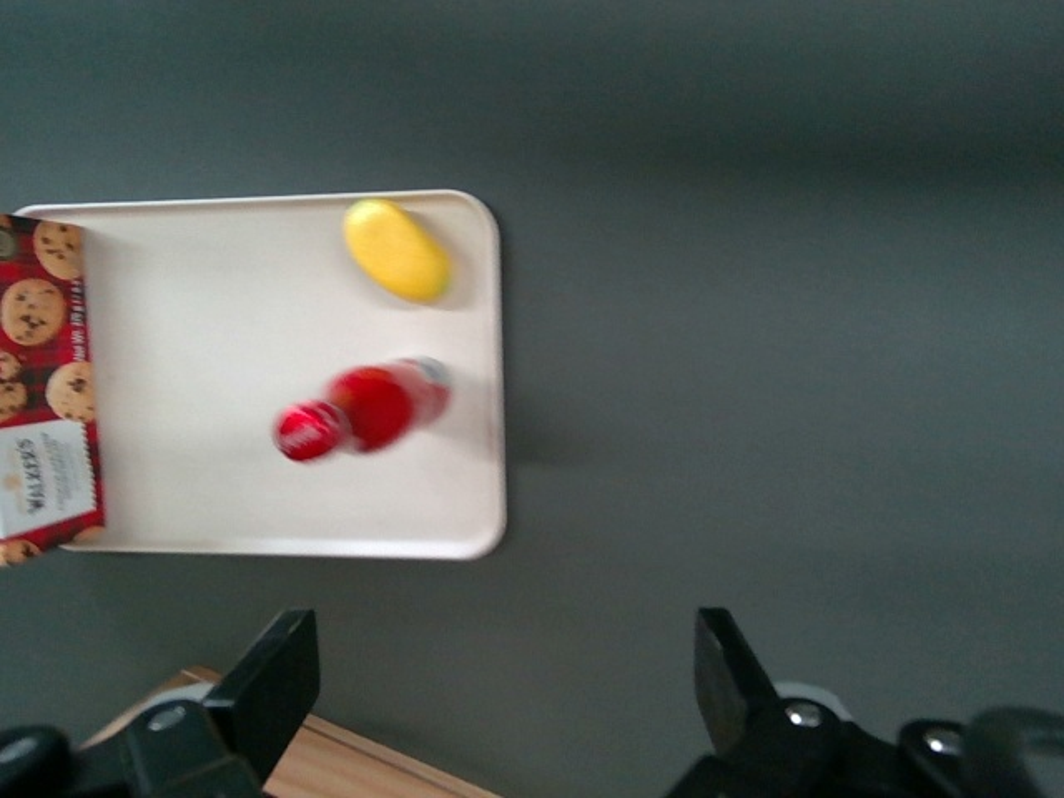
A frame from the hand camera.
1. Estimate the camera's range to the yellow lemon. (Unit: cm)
41.7
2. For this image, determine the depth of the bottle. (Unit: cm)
33.2
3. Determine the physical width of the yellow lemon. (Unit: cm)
4.6
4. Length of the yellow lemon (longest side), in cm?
8.1
